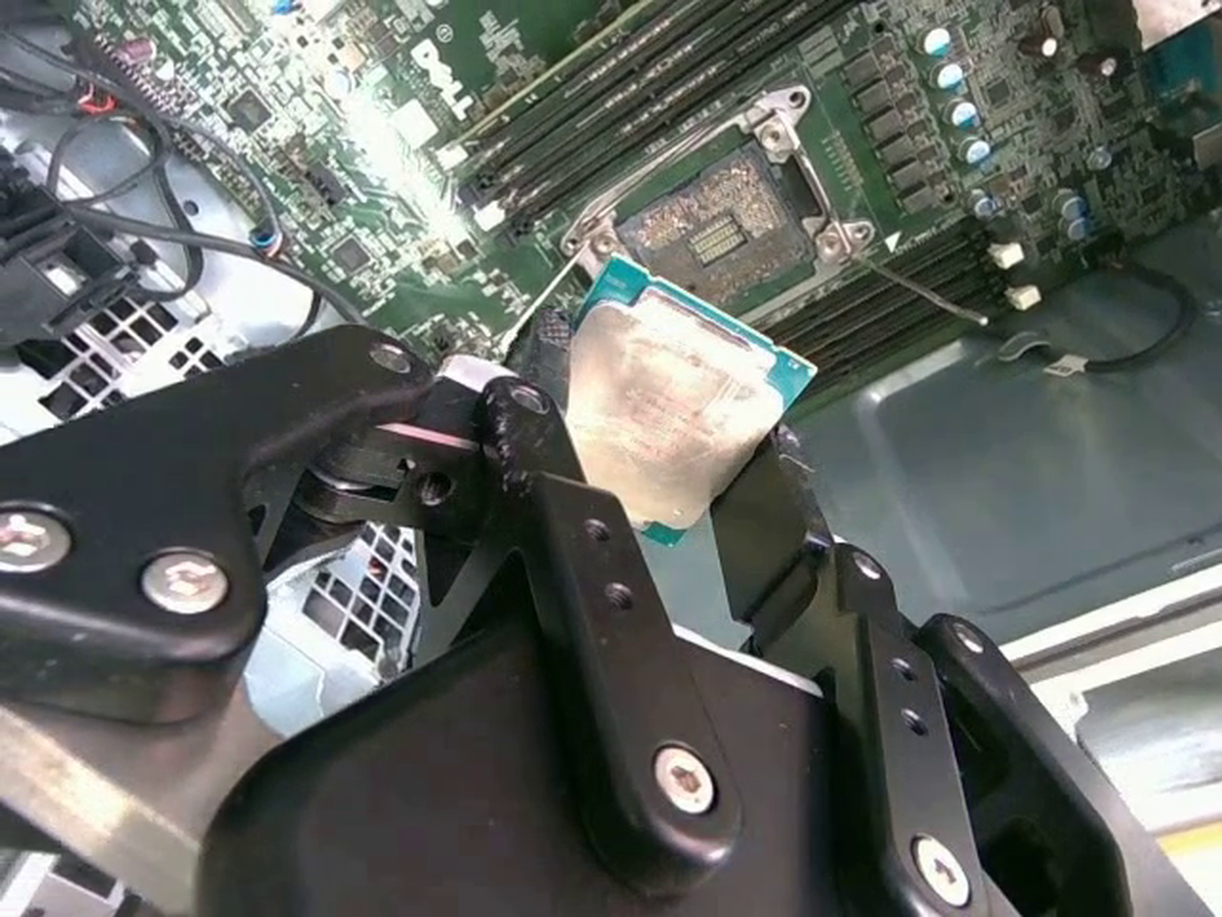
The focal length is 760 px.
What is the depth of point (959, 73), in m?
0.245
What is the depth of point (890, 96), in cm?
25.4
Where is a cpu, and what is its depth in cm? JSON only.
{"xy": [669, 409], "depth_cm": 14.4}
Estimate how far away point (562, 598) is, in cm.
7.6
